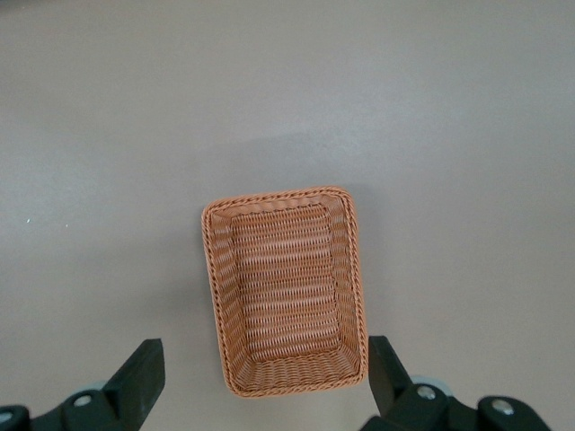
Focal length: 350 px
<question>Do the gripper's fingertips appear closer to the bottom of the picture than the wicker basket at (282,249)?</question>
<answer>yes</answer>
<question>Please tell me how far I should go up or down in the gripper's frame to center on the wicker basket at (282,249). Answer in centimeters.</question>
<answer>4.8 down</answer>
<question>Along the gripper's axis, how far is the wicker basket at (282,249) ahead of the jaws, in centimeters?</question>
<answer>44.1</answer>
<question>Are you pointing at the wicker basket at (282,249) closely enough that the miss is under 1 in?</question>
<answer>no</answer>
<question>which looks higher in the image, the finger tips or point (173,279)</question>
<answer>point (173,279)</answer>
